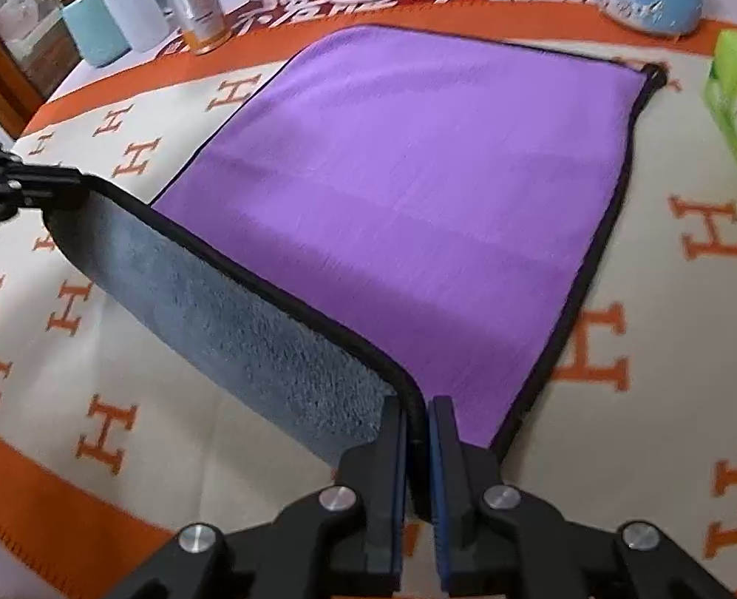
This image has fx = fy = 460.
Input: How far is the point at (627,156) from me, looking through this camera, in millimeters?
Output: The camera is 226 millimeters from the point at (627,156).
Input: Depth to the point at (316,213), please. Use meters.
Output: Approximately 0.264 meters.
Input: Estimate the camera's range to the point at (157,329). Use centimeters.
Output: Estimated at 20.8 centimeters.
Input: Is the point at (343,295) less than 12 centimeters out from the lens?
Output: No.
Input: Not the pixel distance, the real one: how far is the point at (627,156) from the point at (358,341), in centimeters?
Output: Just about 20.3 centimeters.
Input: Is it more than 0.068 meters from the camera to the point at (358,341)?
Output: Yes.
